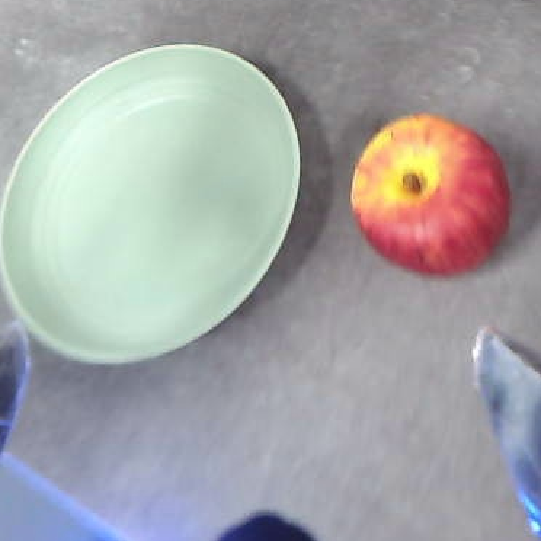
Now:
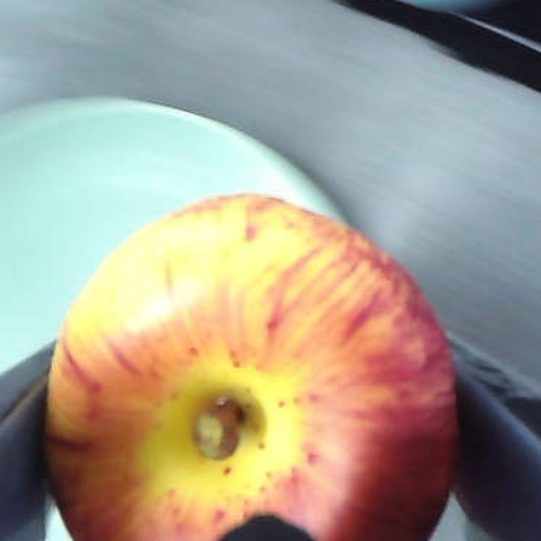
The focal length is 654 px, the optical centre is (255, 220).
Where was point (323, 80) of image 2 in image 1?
[259, 8]
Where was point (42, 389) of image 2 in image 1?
on the gripper
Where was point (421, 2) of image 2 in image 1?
out of view
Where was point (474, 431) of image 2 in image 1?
on the gripper
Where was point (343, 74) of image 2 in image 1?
[271, 0]
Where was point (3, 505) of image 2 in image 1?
on the gripper
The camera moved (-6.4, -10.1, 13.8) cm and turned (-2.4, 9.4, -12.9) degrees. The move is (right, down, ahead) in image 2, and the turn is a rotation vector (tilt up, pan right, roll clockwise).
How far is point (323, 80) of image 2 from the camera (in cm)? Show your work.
Match in image 1: (259, 8)
Lens distortion: small
With the camera's turn undone = (259, 8) rotated by (2.4, -9.4, 12.9) degrees = (203, -30)
Disparity in x = 203 - 323 = -120 px
Pixels from centre = 203 - 255 = -52 px
Depth = (focal length * move right - pixels from centre * move ahead) / disparity = (654 * (-6.4) - (-52) * 13.8) / (-120) = (-4185.6 - (-717.6)) / (-120) = -3468 / (-120) = 28.9 cm
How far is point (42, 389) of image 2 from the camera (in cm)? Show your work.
Match in image 1: it moves with the camera, so can't triangulate
Depth ≈ 10.3 cm
